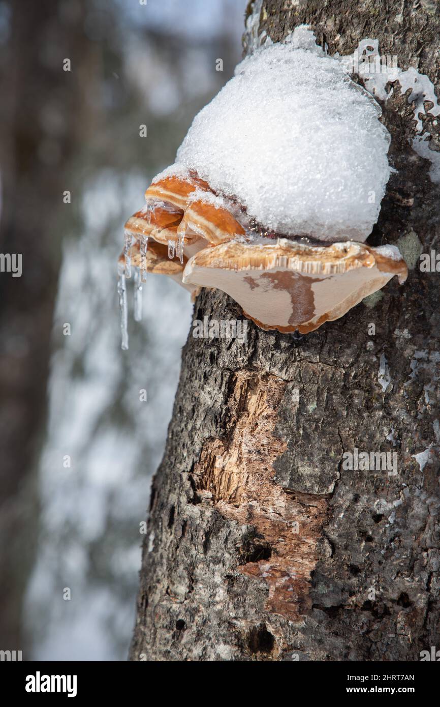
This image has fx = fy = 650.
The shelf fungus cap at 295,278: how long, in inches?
Approximately 6 inches.
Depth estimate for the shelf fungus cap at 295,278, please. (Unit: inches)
17 inches or so.
